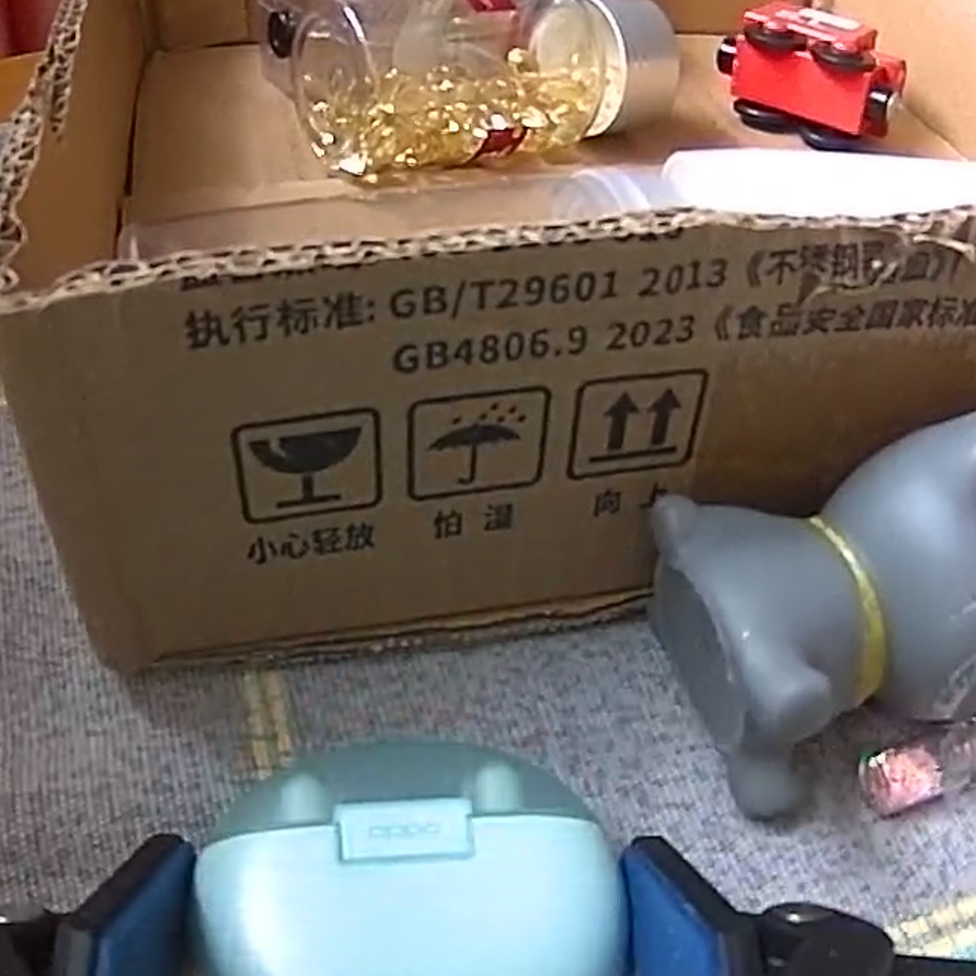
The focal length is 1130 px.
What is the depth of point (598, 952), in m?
0.13
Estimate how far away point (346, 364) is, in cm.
14.3
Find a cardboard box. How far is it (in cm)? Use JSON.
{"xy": [427, 427], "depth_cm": 15.3}
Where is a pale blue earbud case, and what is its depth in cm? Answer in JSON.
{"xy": [403, 917], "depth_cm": 12.9}
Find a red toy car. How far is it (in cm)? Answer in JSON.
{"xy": [813, 74], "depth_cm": 27.6}
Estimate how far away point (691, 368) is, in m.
0.15
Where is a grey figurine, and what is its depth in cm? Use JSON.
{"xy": [922, 584], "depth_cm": 15.0}
